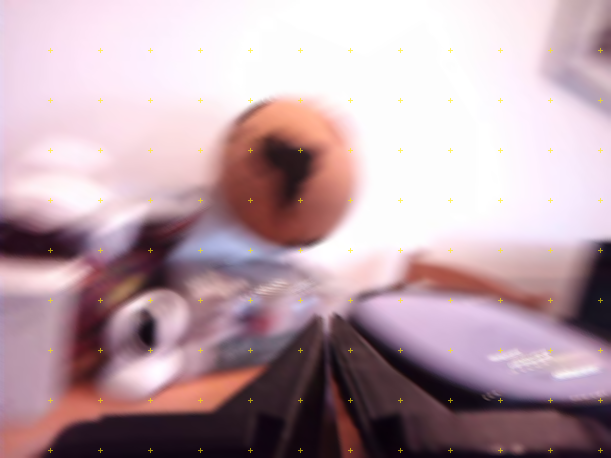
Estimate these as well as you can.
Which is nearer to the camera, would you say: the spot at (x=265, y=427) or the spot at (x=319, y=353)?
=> the spot at (x=265, y=427)
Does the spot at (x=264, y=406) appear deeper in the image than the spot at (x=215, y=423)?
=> yes
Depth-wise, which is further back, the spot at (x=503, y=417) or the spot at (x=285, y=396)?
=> the spot at (x=285, y=396)
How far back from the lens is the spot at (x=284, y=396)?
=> around 8.4 centimetres
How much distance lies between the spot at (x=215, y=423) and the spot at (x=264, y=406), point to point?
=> around 2.6 centimetres
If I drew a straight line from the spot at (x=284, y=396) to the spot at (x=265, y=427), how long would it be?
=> around 2.4 centimetres
